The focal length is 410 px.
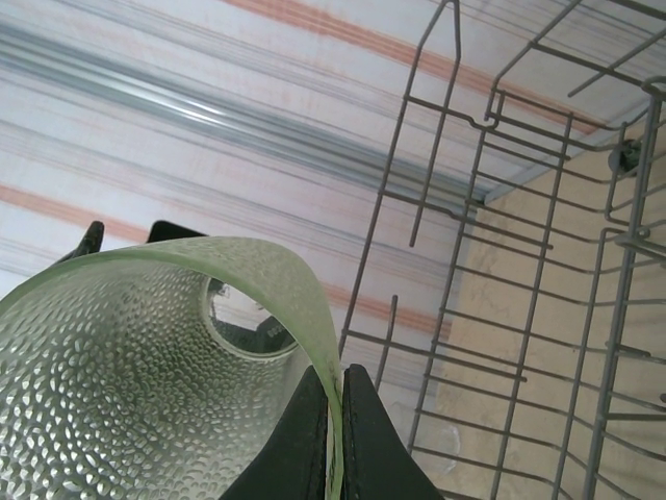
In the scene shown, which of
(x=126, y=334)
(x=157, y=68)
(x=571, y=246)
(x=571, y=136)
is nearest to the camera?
(x=126, y=334)

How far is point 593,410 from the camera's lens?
0.361m

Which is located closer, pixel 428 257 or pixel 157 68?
pixel 157 68

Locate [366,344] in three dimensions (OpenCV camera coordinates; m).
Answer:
(0.066, 0.175, 0.742)

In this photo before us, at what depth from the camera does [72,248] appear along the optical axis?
2.299 ft

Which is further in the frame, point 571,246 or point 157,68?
point 157,68

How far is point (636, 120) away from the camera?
0.379 metres

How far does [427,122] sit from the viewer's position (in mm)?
617

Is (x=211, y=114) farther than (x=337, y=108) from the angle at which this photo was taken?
Yes

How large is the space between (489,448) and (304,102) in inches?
22.04

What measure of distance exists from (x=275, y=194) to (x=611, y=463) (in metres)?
0.609

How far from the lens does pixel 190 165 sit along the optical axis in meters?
0.750

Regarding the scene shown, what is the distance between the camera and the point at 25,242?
0.692 meters

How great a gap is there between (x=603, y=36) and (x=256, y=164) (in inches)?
21.70

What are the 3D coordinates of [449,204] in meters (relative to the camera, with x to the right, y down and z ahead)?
(0.229, -0.082, 0.791)

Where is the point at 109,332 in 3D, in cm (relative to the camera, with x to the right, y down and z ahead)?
(-7.4, 2.9, 13.6)

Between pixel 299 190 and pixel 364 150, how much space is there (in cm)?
14.2

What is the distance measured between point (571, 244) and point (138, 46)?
68.2cm

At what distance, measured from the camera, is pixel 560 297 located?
0.381 metres

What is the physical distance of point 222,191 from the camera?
0.751m

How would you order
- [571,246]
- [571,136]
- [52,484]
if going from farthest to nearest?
1. [571,136]
2. [571,246]
3. [52,484]

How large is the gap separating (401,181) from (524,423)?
469 millimetres

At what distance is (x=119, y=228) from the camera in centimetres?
71.7
